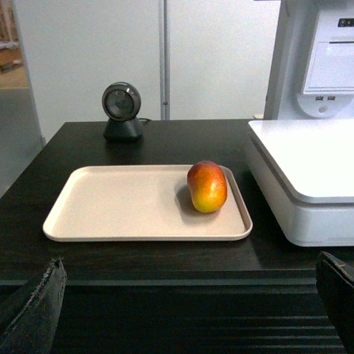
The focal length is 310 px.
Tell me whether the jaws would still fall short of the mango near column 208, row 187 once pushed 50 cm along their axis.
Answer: No
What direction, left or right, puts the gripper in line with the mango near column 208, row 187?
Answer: right
